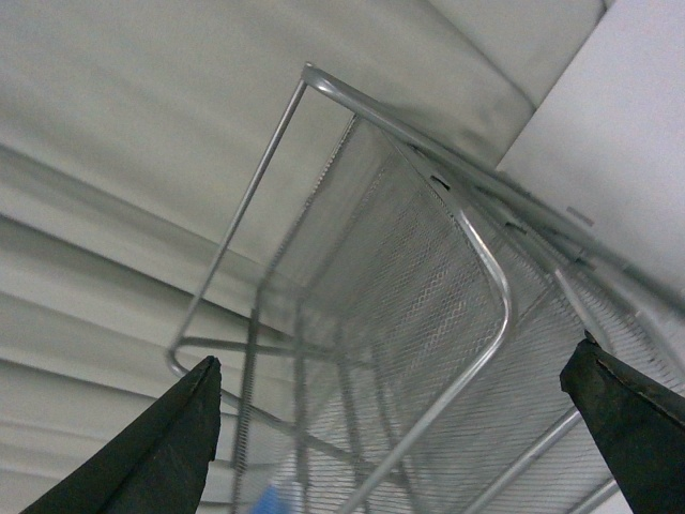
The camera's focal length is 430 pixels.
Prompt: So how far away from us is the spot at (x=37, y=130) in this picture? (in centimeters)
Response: 39.7cm.

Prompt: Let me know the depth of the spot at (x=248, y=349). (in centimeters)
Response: 45.1cm.

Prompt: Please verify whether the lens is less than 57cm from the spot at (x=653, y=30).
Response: Yes.

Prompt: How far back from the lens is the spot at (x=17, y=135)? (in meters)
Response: 0.396m.

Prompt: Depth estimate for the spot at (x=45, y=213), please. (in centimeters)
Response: 43.0cm.

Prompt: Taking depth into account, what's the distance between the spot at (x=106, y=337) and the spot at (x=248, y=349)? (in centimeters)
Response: 20.4cm.

